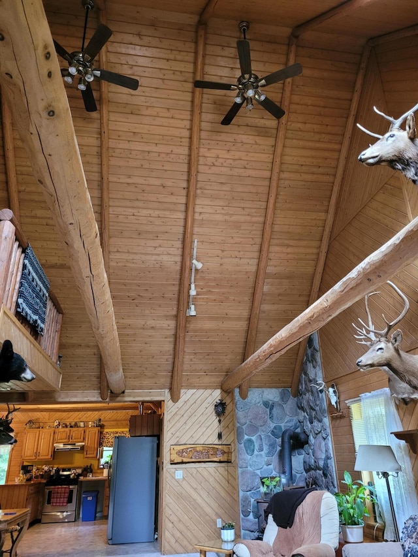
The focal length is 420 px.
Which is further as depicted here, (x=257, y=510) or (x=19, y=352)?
(x=257, y=510)

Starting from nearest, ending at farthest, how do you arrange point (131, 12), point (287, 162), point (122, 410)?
point (131, 12) → point (287, 162) → point (122, 410)

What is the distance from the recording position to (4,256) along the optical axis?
3.23 meters

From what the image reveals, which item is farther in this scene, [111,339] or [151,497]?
[151,497]

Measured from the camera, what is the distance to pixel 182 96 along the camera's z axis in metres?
5.45

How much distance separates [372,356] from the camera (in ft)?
14.2

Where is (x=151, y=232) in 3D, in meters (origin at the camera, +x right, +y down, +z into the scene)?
(-0.87, -0.68, 6.22)

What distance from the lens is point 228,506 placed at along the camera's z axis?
7180mm

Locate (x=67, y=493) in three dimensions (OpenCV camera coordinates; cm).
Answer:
(-343, 523, 1007)

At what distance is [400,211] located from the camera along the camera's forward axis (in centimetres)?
486

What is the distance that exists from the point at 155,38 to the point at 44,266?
3.51 m

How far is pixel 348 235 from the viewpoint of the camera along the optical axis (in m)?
6.11

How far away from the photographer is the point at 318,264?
6.74 metres

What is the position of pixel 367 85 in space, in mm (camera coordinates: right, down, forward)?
(2072, -2521, 5434)

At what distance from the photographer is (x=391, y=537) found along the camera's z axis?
15.5 ft

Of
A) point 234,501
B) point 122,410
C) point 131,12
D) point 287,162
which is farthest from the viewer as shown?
point 122,410

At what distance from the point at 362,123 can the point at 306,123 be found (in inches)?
29.5

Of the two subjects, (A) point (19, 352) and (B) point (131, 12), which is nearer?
(A) point (19, 352)

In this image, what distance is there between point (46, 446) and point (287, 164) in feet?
32.0

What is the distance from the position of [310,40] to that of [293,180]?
180cm

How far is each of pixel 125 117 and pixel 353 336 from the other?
4.38 meters

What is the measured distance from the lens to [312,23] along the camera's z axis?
191 inches

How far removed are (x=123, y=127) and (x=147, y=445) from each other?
236 inches
